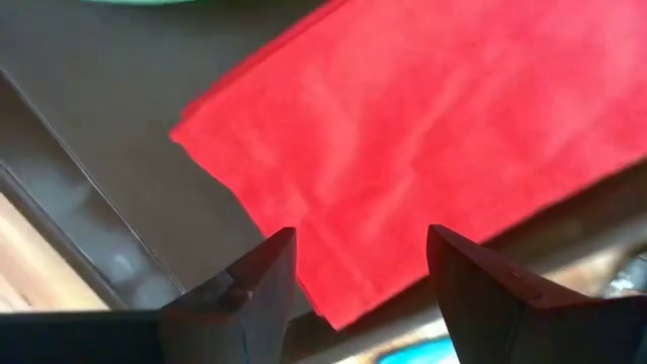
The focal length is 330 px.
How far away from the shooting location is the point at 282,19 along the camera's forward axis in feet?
0.439

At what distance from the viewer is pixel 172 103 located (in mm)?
146

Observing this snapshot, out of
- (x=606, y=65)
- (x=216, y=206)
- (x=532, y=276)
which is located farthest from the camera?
(x=216, y=206)

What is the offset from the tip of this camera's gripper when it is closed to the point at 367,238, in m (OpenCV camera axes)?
(0.006, 0.006, 0.036)

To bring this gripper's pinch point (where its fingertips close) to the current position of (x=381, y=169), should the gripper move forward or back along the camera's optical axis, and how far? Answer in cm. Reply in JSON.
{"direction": "forward", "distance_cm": 2.8}

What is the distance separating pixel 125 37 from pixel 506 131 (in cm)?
16.5

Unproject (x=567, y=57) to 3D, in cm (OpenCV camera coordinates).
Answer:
(9.1, -4.8, 12.3)

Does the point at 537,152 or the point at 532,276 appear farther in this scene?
the point at 537,152

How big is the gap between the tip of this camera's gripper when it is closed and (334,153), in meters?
0.039

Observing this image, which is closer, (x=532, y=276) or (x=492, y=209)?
(x=532, y=276)

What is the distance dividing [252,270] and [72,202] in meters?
0.128

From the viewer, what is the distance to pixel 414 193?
14.2 cm

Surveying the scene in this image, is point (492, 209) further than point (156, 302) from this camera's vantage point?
No

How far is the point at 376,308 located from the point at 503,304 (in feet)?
0.338

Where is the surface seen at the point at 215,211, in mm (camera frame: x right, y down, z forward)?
(-56, 14, 160)

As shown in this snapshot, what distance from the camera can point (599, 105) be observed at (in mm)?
129

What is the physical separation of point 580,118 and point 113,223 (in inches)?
8.47

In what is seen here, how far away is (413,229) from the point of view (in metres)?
0.146

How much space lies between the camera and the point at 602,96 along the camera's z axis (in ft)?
0.418

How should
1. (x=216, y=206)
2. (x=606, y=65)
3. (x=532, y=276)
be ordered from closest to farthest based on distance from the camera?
(x=532, y=276)
(x=606, y=65)
(x=216, y=206)

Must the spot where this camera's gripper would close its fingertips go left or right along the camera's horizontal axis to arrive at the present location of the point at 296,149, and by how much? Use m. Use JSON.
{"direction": "left", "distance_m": 0.023}

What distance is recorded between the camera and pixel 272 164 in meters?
0.128

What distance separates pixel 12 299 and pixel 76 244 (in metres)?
0.083

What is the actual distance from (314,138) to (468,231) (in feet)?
0.267

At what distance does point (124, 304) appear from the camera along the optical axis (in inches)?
6.18

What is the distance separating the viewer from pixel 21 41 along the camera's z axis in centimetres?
13.8

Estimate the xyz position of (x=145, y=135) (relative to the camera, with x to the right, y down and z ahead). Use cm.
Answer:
(-8.5, -2.2, 15.0)
